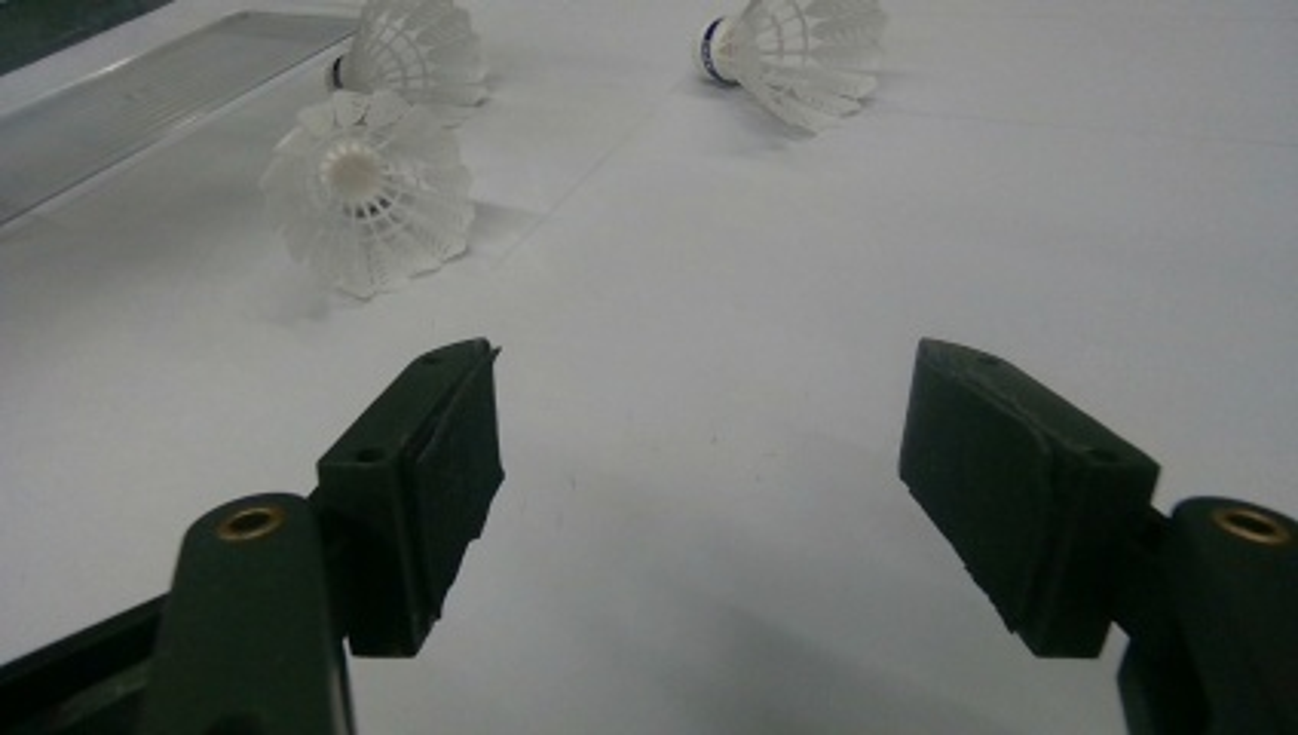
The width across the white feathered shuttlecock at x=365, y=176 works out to 6.1 cm.
